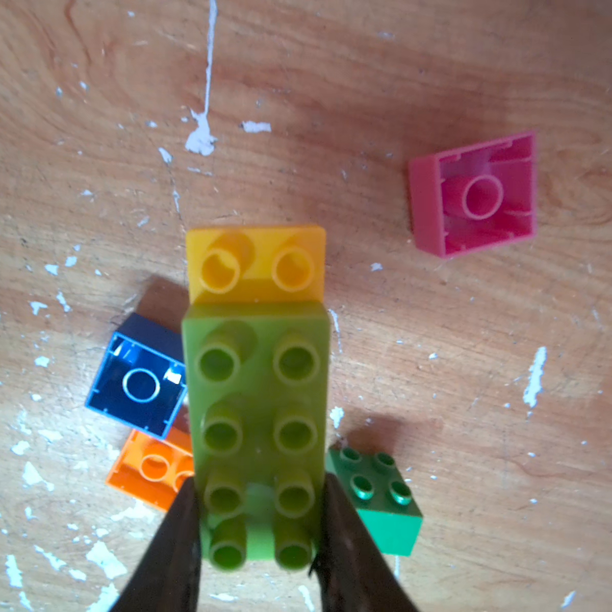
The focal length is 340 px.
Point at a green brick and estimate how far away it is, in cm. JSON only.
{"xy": [255, 349], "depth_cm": 7.3}
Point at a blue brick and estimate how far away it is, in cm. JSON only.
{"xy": [139, 383], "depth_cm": 12.9}
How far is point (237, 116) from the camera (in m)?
0.124
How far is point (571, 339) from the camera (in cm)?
15.2
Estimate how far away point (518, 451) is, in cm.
16.7
